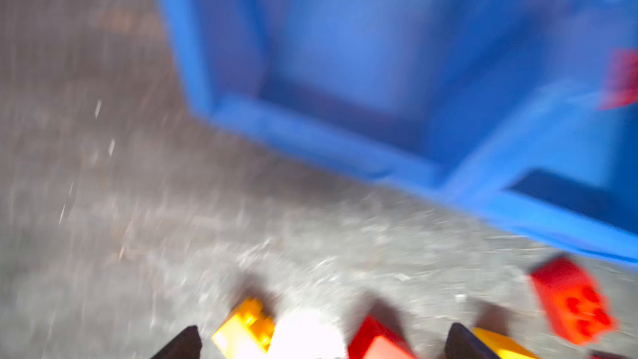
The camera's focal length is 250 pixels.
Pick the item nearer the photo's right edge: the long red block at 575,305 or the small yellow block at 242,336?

the long red block

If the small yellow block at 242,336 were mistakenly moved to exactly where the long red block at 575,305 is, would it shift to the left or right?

right

